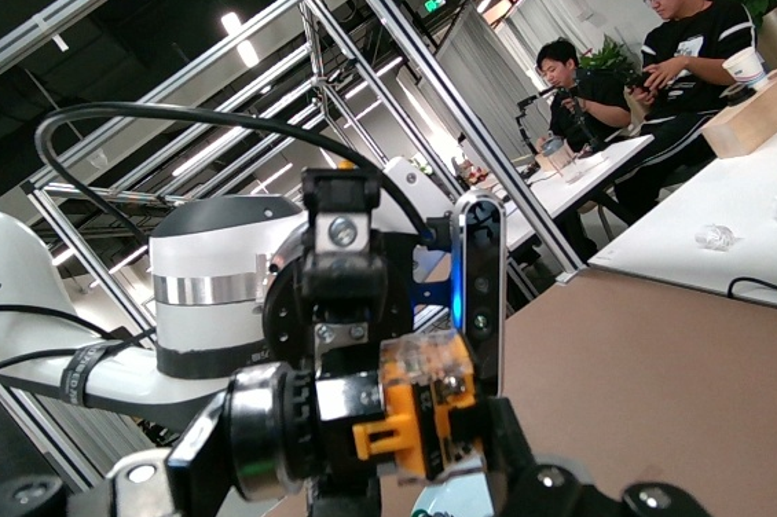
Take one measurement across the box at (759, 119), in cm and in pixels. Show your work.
Actual size ~ 10.0 cm
Endpoints: (745, 101), (771, 135)
Size in the image = sqrt((771 - 745)**2 + (135 - 101)**2) = 43 px
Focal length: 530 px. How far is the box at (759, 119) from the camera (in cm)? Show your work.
Depth = focal length * actual size / size in the image = 530 * 10.0 / 43 = 123.3 cm
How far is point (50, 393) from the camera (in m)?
0.385
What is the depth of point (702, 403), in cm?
65.1
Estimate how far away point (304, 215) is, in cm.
32.5
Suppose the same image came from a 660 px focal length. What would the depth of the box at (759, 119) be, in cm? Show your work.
Depth = focal length * actual size / size in the image = 660 * 10.0 / 43 = 153.5 cm
